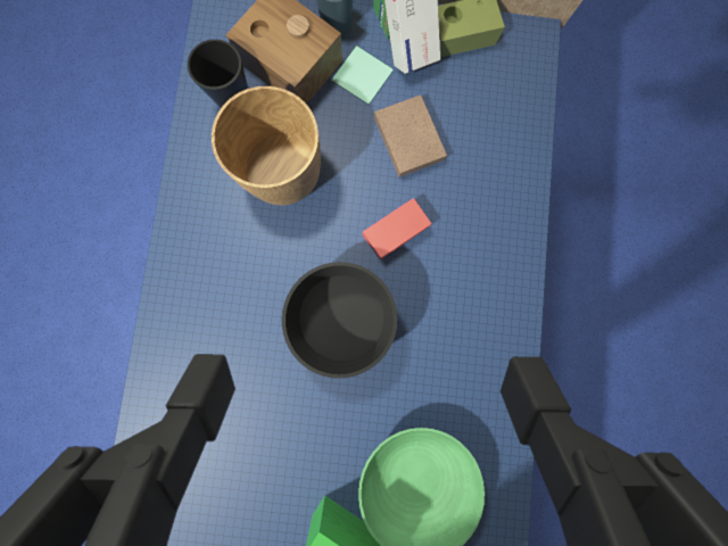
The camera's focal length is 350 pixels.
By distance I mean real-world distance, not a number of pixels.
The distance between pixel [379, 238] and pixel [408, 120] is 18 centimeters.
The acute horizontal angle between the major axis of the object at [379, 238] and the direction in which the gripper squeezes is 35 degrees.
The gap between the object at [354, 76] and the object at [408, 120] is 2 centimeters.
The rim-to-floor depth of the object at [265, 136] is 10 centimeters.
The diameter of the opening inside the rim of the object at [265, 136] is 12 centimeters.
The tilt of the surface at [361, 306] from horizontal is 0 degrees.
